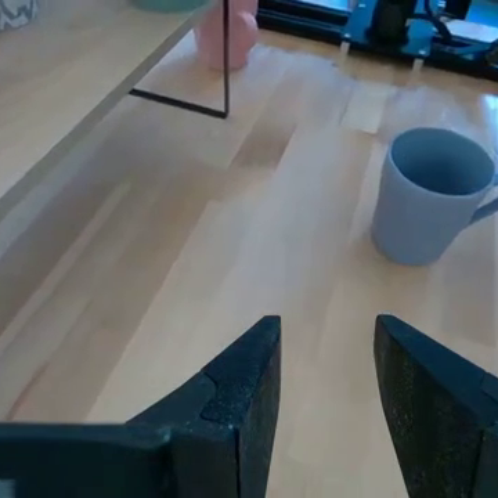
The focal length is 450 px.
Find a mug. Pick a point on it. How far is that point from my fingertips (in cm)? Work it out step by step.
Where the fingertips would meet: pixel (326, 331), depth ≈ 11.0 cm
Mug: pixel (439, 180), depth ≈ 40.4 cm
Forward = object depth - fingertip depth = 40.4 - 11.0 = 29.4 cm
Right of the fingertips ≈ 12.9 cm
Down from the fingertips ≈ -8.5 cm
Distance = √(forward² + right² + down²) = √(29.4² + 12.9² + (-8.5)²) = 33.2 cm
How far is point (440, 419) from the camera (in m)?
0.070
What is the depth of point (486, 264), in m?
0.429
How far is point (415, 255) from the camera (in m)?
0.407
